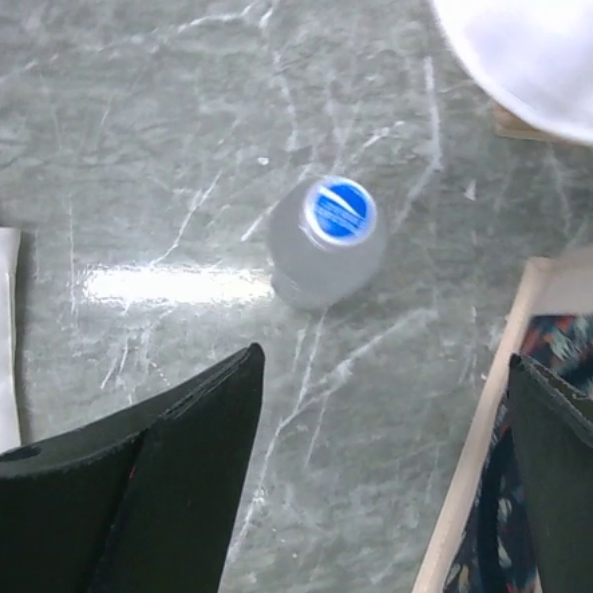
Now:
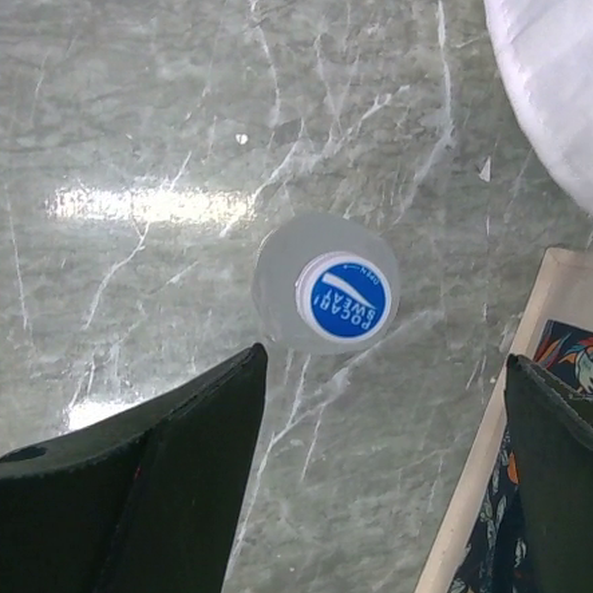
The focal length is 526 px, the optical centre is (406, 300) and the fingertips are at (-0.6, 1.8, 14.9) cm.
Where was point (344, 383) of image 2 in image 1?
[347, 373]
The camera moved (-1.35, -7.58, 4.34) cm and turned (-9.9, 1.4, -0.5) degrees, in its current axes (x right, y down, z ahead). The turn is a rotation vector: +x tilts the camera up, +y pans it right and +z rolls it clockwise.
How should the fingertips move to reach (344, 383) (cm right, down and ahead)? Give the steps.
Match in image 1: (347, 373)
Lens distortion: small
With the camera's turn undone = (347, 373) rotated by (9.9, -1.4, 0.5) degrees = (334, 281)
Disparity in y = 281 - 383 = -102 px
Pixels from centre = 281 - 300 = -19 px
Depth = (focal length × move down - pixels from centre × move ahead) / disparity = (526 × (-7.58) - (-19) × 4.34) / (-102) = (-3987.08 - (-82.46)) / (-102) = -3904.62 / (-102) = 38.3 cm
Right of the camera = (x - centre x) × depth / focal length = (344 - 406) × 38.3 / 526 = -4.5 cm
Down from the camera = (y - centre y) × depth / focal length = (383 - 300) × 38.3 / 526 = 6.0 cm
Offset = (right, down, depth) - fingertips = (-4.5, 6.0, 38.3) - (-0.6, 1.8, 14.9) = (-3.9, 4.2, 23.4) cm
Would closing now pinch that exact spot? no
